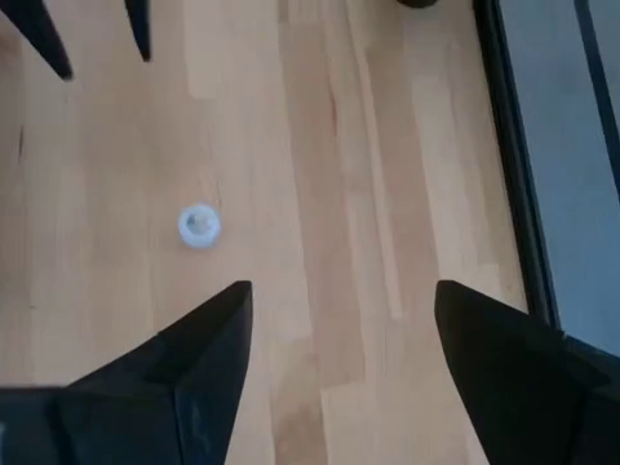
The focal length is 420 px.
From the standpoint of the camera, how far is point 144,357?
65 mm

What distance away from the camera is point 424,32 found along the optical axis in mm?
475

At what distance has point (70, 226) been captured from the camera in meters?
0.350

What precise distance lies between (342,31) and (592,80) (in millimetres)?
1792

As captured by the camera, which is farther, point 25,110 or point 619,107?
point 619,107

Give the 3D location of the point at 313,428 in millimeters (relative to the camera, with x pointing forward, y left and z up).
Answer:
(377, -3, -179)

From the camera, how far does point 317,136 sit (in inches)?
16.60

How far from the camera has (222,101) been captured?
1.318 feet

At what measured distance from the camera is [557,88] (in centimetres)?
169.3

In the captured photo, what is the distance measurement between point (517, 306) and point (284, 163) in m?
0.295

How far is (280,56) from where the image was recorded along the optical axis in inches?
16.73

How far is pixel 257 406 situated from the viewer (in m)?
0.368

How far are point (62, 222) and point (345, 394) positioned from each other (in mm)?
298

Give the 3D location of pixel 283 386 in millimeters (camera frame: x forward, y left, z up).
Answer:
(376, 24, -141)

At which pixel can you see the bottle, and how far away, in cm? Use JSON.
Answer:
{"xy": [198, 226], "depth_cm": 37.7}

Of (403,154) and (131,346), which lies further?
(403,154)

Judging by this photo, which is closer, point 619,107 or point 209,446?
point 209,446

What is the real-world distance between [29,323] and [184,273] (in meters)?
0.129
